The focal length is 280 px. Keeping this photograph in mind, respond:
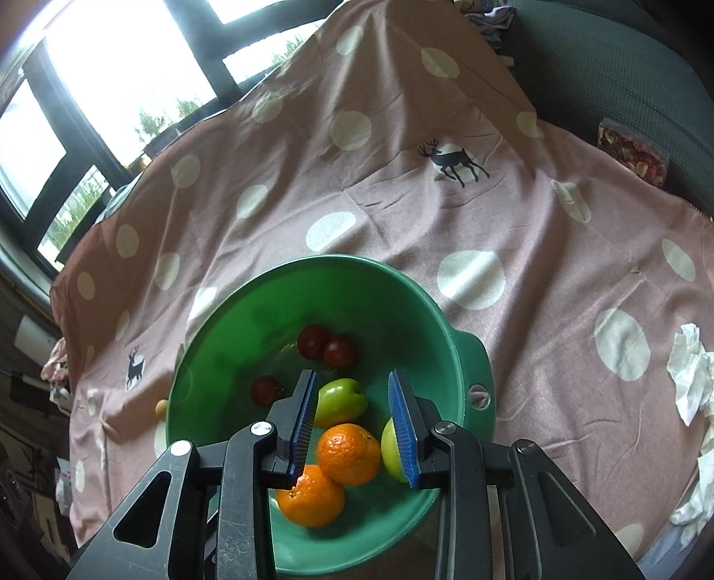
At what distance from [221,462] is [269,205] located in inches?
15.57

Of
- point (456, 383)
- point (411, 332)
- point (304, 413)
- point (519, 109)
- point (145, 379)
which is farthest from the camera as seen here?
point (519, 109)

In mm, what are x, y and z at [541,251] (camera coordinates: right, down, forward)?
(168, -50, 206)

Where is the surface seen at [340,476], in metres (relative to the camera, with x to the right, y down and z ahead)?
(-0.009, 0.103, 0.143)

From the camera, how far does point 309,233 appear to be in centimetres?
34.0

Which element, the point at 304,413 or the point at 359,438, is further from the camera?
the point at 359,438

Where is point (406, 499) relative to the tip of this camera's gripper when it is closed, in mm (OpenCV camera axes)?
(31, 87, 12)

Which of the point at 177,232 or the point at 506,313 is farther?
the point at 177,232

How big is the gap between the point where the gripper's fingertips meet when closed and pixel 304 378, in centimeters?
3.1

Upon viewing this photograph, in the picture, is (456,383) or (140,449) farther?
(140,449)

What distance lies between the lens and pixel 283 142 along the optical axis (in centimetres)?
39.7

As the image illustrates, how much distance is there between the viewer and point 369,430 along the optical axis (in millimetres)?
182

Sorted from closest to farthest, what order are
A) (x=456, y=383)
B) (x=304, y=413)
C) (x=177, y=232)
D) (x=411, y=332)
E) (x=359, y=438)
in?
(x=304, y=413) < (x=456, y=383) < (x=359, y=438) < (x=411, y=332) < (x=177, y=232)

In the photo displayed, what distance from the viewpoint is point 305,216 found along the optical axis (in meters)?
0.365

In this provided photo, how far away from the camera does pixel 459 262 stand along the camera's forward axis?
9.54 inches

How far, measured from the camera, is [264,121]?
389mm

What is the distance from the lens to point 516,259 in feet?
0.737

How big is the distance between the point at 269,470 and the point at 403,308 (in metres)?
0.125

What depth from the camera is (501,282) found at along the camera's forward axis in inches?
8.57

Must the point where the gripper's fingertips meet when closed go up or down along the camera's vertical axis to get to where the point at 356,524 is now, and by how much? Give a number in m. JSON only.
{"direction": "down", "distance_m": 0.107}

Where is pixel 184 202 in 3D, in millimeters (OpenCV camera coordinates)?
(-315, -191, 410)

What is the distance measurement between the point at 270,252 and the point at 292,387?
0.649 feet

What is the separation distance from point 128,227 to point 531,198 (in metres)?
0.702

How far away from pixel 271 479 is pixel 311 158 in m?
0.436

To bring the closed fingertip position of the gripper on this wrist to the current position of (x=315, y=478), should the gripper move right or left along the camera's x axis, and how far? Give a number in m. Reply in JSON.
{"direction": "left", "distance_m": 0.026}

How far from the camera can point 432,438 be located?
0.074 metres

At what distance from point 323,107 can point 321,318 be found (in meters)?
0.368
